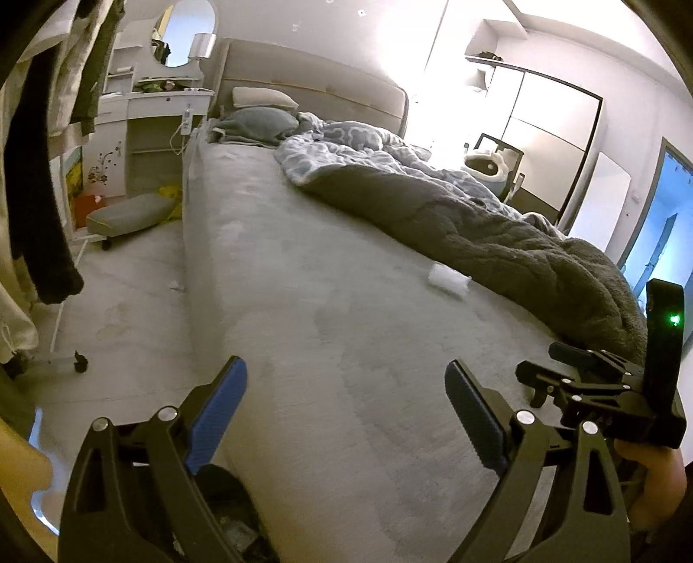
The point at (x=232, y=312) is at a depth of 27 centimeters.
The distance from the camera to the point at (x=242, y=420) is 20 centimeters.
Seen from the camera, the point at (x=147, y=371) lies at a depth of 53 centimeters.
